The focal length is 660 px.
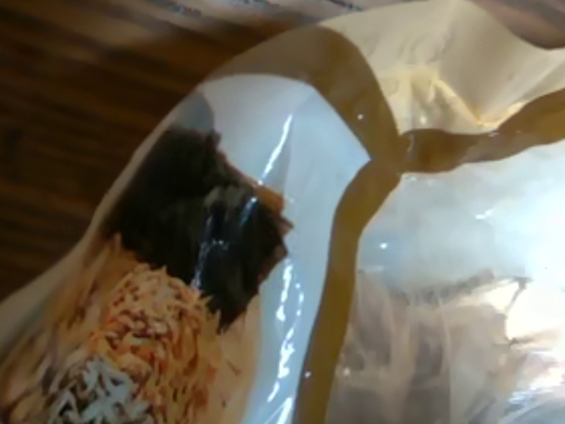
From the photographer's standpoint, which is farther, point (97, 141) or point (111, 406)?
point (97, 141)

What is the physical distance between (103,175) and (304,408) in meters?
0.04

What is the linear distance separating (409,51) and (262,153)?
27 millimetres

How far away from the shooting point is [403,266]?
86mm

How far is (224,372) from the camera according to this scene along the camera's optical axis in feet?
0.22

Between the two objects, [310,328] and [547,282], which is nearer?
[310,328]

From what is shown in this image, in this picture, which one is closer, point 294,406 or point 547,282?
point 294,406

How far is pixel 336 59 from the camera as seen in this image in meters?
0.08

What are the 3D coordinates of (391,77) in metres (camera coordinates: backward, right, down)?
(-0.084, 0.013, -0.017)

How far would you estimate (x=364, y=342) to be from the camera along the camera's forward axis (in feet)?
0.26

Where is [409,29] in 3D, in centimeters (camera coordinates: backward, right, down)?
(-8.6, 1.6, -2.3)

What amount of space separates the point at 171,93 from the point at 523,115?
46 mm

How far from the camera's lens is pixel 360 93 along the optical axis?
0.08 metres

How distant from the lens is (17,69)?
7.7 cm

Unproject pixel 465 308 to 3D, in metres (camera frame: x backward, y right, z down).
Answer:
(-0.092, 0.025, 0.013)

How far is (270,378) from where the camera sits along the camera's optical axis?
0.07 meters

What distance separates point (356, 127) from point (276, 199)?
1.6cm

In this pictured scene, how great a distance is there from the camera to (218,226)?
0.215 ft

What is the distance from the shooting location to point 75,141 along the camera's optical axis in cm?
8.2

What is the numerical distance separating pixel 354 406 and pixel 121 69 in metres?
0.05
